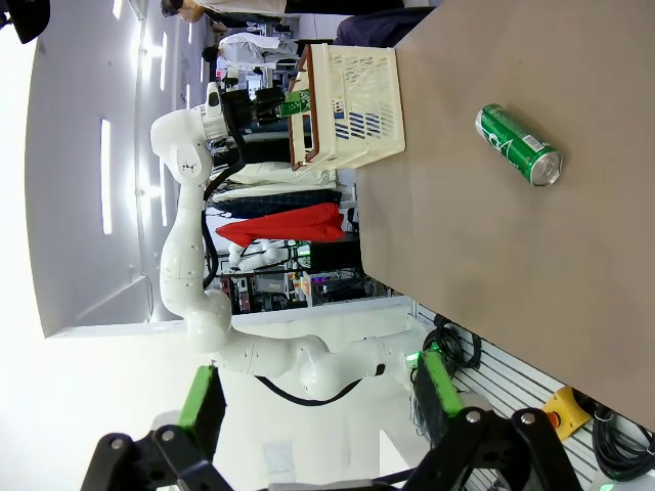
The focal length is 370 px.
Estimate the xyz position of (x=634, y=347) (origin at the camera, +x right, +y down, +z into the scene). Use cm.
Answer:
(31.9, 9.8, 28.0)

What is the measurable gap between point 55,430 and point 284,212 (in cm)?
213.5

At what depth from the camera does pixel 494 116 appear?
41.7cm

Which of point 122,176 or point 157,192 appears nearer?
point 122,176

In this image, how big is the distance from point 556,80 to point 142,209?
15.479 feet

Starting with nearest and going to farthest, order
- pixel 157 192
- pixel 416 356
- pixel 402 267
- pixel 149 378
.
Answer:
pixel 402 267, pixel 416 356, pixel 149 378, pixel 157 192

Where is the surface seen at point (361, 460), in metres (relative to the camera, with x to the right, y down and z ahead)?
(0.214, 1.328, 2.096)

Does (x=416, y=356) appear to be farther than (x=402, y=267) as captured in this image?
Yes

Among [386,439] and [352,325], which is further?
[352,325]

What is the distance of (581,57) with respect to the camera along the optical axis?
0.297m

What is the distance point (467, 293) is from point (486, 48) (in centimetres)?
40.6

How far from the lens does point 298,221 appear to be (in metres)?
2.050

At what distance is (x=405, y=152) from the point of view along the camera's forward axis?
0.789m

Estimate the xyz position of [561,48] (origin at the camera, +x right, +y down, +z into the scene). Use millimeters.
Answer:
(273, -239, 322)

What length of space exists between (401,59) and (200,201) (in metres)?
0.549

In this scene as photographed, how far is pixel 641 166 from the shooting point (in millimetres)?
257

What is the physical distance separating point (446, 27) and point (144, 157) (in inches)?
181.01

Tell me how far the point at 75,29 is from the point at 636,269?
3.336 metres

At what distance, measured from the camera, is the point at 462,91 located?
0.545m

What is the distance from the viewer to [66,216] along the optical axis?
222.4 cm

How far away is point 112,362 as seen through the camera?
183.1 cm

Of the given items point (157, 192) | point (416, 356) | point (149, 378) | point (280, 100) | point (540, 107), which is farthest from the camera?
point (157, 192)

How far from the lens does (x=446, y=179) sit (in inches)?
25.12
